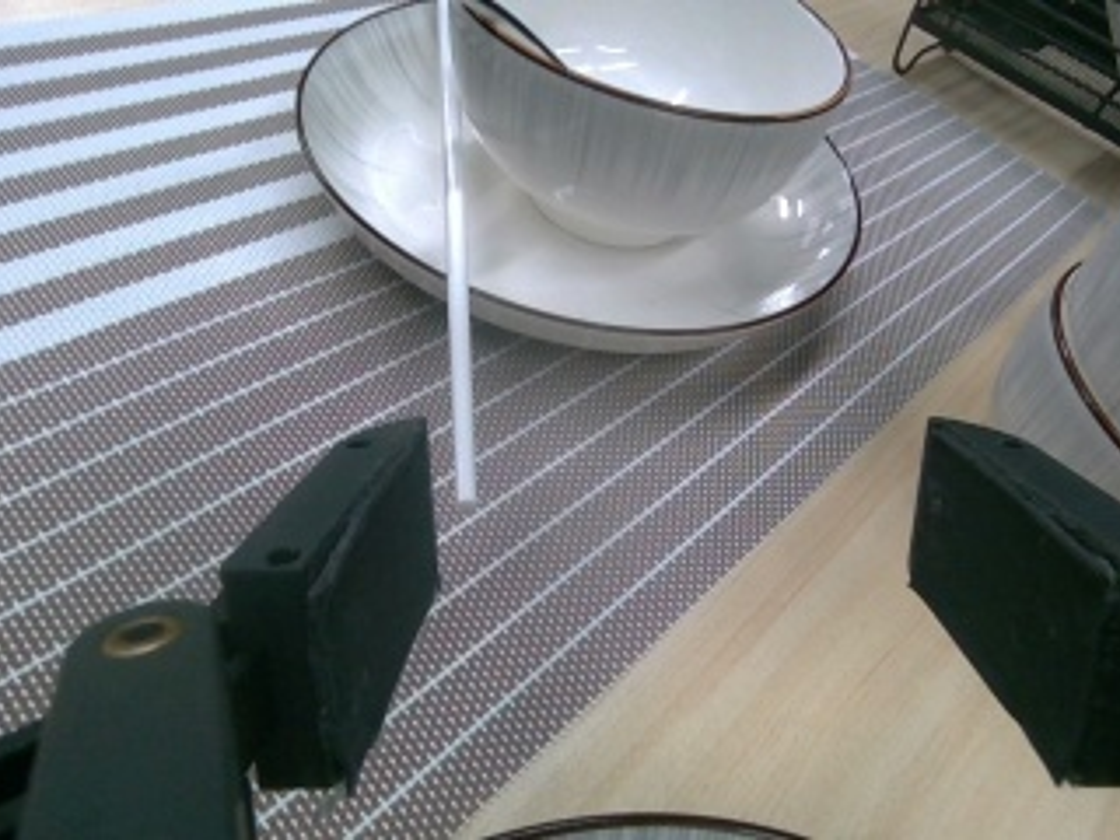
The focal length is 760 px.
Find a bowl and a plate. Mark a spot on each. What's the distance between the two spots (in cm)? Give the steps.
Bowl: at (649, 106), depth ~ 17.7 cm
Plate: at (691, 292), depth ~ 24.2 cm
Gap in the image plane ~ 3.7 cm
Depth gap = 24.2 - 17.7 = 6.5 cm
Total distance = sqrt(gap in the image plane**2 + depth gap**2) = sqrt(3.7**2 + 6.5**2) = 7.5 cm
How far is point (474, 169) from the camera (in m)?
0.26
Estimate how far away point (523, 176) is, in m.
0.21
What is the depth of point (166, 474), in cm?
17.3
